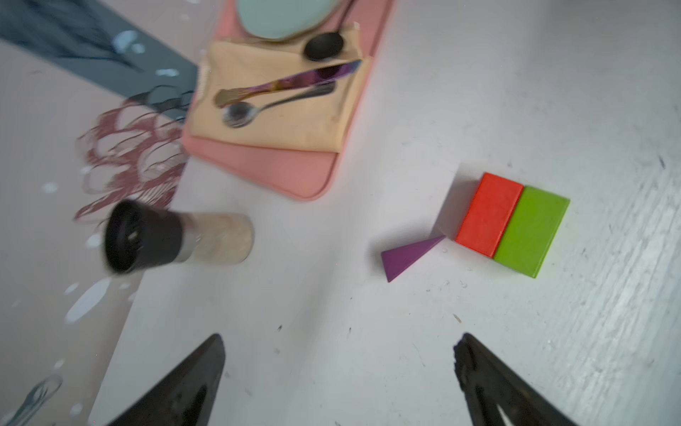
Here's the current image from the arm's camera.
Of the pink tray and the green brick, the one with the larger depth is the pink tray.
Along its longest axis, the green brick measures 6.1 cm.
